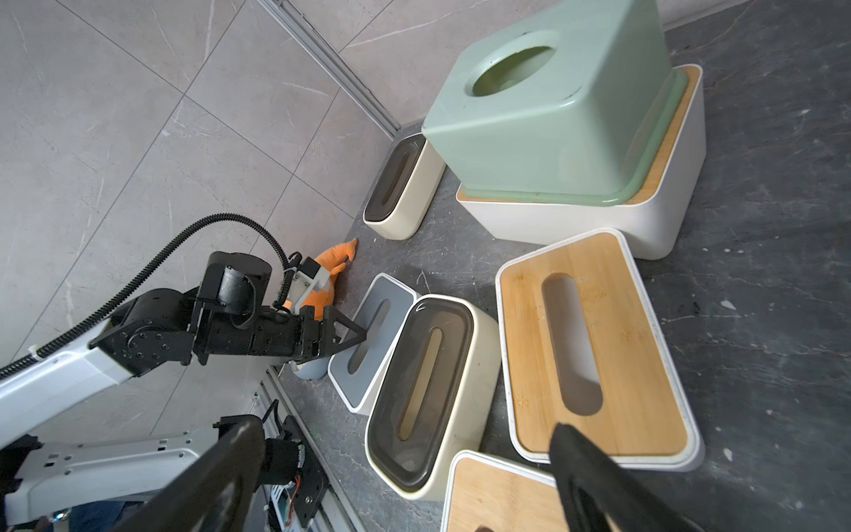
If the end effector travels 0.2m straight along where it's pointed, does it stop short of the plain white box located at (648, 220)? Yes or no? no
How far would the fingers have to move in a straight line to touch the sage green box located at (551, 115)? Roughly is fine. 0.20m
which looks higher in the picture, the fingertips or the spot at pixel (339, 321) the spot at pixel (339, 321)
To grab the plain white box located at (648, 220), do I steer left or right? right
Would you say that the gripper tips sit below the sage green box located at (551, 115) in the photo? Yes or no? yes
